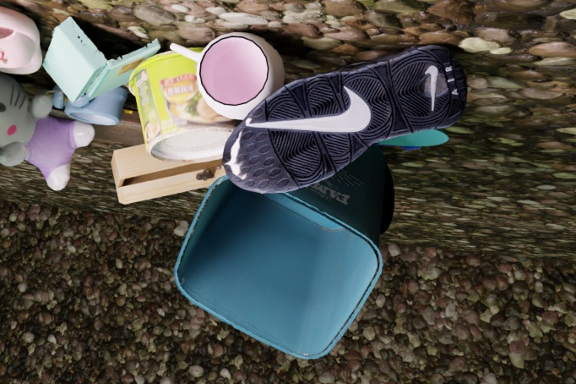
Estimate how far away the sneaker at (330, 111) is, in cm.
80.0
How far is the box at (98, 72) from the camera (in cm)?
92.9
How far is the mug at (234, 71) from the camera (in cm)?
80.6
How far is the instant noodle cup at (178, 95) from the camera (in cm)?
89.9
